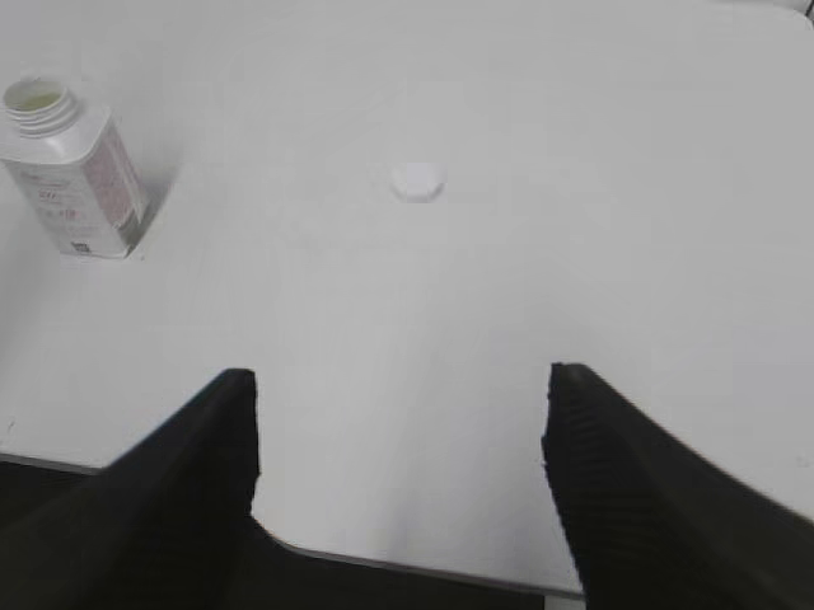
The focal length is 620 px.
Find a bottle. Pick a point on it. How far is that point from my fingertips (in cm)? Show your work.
Where the fingertips would meet: at (404, 412), depth ~ 12.1 cm
Bottle: at (66, 159), depth ~ 38.1 cm
Forward = object depth - fingertip depth = 38.1 - 12.1 = 26.0 cm
Right of the fingertips ~ -20.6 cm
Down from the fingertips ~ -9.9 cm
Straight-line distance = sqrt(forward**2 + right**2 + down**2) = sqrt(26.0**2 + (-20.6)**2 + (-9.9)**2) = 34.6 cm
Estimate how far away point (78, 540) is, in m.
0.067
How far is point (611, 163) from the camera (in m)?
0.515
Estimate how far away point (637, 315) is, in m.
0.423
